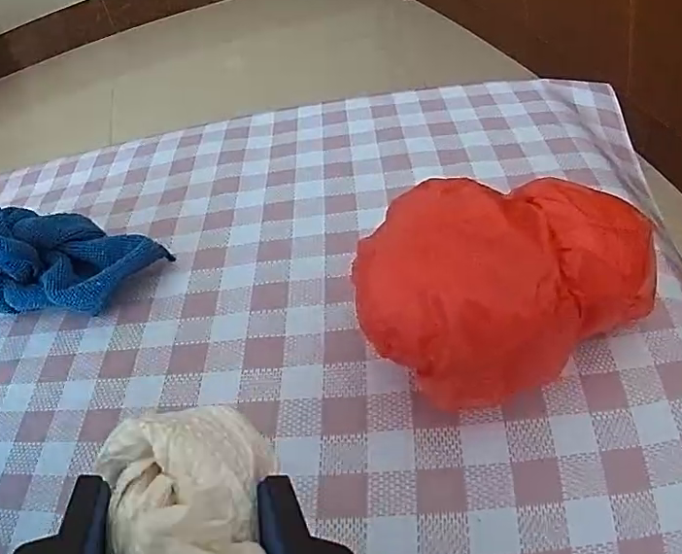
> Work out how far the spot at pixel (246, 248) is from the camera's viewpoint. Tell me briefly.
Roughly 25.8 cm.
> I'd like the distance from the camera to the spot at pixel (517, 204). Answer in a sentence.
The spot at pixel (517, 204) sits about 17.6 cm away.
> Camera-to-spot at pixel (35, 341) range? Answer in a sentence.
The camera is 23.4 cm from the spot at pixel (35, 341).
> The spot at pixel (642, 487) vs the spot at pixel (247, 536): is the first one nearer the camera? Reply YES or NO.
NO
